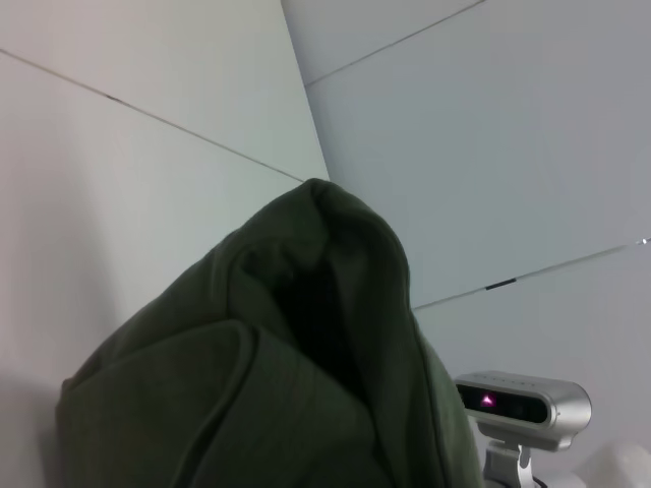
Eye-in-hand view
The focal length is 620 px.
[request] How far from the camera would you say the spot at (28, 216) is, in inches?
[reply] Approximately 14.5 in.
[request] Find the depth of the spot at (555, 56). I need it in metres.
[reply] Roughly 0.783 m.
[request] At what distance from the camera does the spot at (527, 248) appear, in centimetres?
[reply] That's 78.7 cm.
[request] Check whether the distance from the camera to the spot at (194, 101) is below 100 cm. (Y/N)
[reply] Y
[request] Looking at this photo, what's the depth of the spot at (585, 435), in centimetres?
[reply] It's 74.9 cm away.
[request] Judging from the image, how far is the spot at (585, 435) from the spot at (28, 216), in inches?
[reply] I get 26.3 in.
